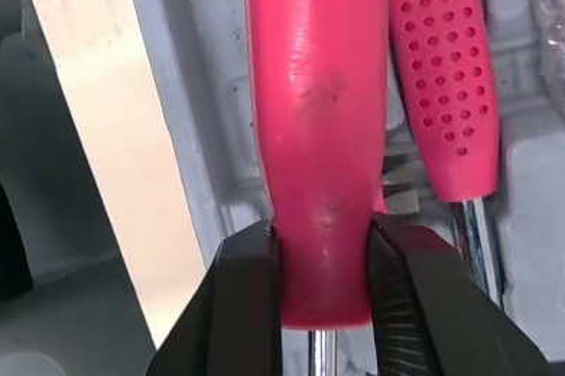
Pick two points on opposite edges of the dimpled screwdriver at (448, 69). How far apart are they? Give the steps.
True size ≈ 2.1 cm
Endpoints: (400, 77), (490, 63)
Size in pixels = √((490 − 400)² + (77 − 63)²) = 91 px
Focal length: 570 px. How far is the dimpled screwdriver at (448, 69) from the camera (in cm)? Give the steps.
Depth = focal length × true size / size in pixels = 570 × 2.1 / 91 = 13.2 cm
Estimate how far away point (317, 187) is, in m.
0.09
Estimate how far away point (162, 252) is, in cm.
18.3
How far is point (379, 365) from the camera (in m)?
0.09
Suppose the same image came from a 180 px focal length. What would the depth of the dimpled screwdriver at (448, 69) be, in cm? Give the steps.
Depth = focal length × true size / size in pixels = 180 × 2.1 / 91 = 4.2 cm
